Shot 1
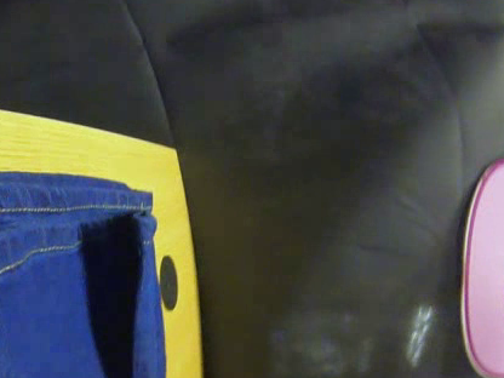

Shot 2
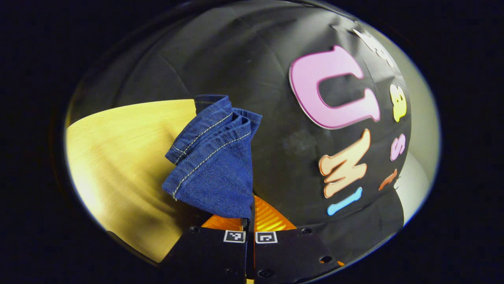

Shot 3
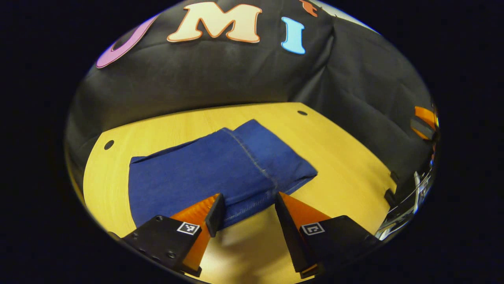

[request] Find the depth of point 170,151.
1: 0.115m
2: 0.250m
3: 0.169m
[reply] 2: 0.250m
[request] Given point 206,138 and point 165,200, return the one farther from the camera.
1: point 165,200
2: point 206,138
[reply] 2: point 206,138
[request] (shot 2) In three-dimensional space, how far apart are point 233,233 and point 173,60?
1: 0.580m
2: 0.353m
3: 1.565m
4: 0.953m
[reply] 1: 0.580m
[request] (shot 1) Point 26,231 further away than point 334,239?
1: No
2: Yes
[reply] 1: No
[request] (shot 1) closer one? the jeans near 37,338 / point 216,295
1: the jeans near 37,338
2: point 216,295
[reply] 1: the jeans near 37,338
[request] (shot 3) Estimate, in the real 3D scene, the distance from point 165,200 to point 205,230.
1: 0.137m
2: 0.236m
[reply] 1: 0.137m
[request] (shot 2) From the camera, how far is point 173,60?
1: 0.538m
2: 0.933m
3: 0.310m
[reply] 3: 0.310m
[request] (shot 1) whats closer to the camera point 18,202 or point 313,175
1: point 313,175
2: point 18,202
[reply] 2: point 18,202
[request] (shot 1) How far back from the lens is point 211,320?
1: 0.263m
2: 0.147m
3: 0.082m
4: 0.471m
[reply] 4: 0.471m
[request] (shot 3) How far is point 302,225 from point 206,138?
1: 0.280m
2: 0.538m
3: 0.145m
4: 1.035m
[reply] 1: 0.280m
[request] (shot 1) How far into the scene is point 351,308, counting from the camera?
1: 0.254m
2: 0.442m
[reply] 2: 0.442m
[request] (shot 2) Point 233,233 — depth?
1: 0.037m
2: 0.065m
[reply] 2: 0.065m
